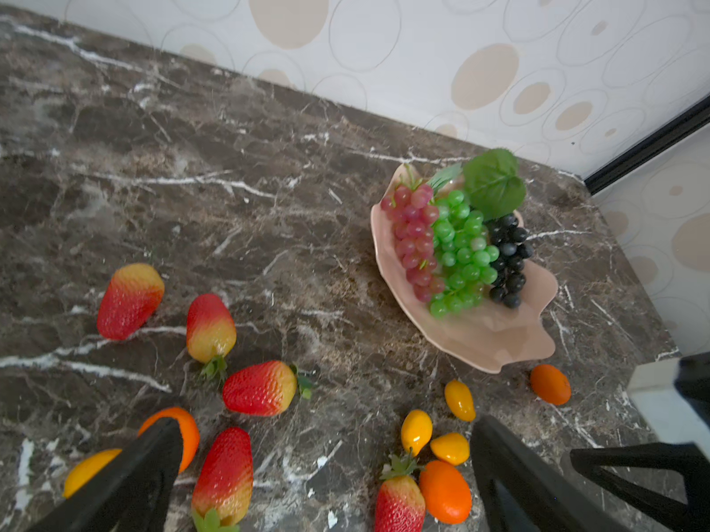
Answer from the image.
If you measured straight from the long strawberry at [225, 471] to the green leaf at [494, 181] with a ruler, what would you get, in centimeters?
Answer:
38.5 cm or so.
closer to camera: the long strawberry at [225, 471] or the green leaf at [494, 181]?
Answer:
The long strawberry, it seems.
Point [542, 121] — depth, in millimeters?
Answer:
Estimated at 620 mm.
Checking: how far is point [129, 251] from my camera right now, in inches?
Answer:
10.3 in, roughly.
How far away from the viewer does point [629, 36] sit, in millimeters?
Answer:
Estimated at 505 mm.
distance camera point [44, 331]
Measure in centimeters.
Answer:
Around 21.1 cm.
